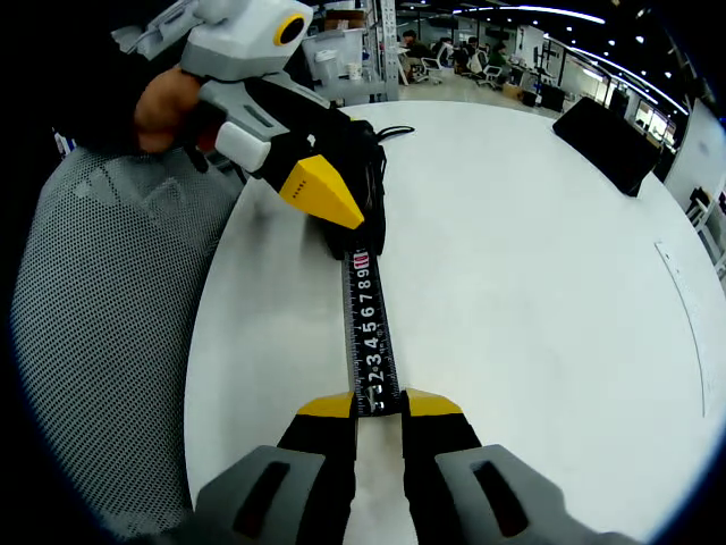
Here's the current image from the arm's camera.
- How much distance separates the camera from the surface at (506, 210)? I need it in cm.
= 20.0
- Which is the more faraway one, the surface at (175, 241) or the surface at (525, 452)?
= surface at (175, 241)
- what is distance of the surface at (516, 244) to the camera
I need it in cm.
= 17.7
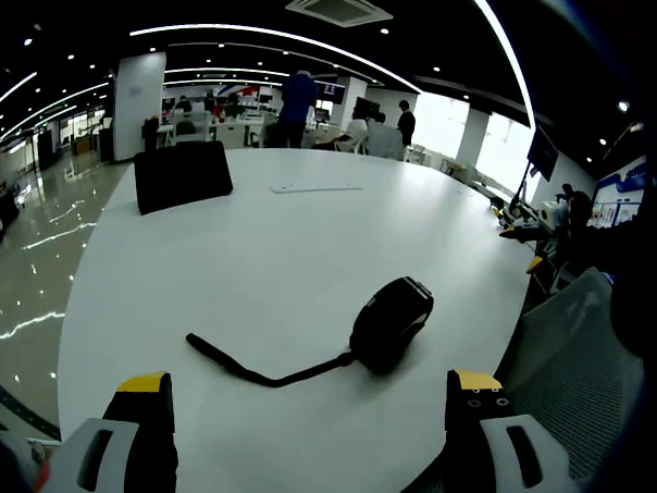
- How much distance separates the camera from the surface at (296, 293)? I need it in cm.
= 28.8
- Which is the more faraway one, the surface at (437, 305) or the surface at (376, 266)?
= surface at (376, 266)
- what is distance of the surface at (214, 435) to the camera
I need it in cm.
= 12.5
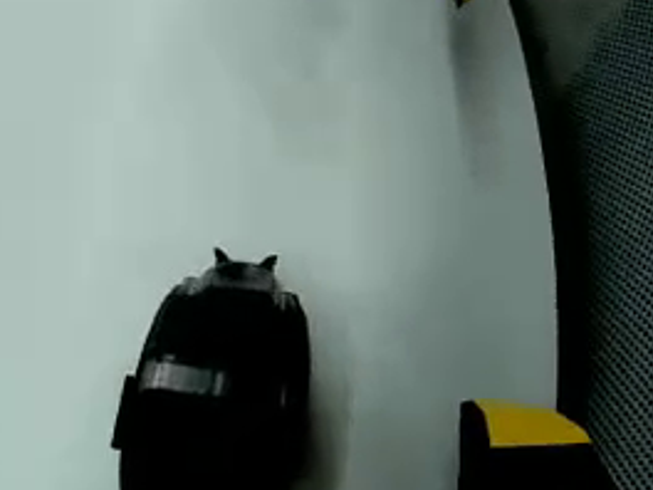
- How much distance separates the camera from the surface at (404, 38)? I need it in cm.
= 27.8
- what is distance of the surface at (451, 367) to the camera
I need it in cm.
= 21.8
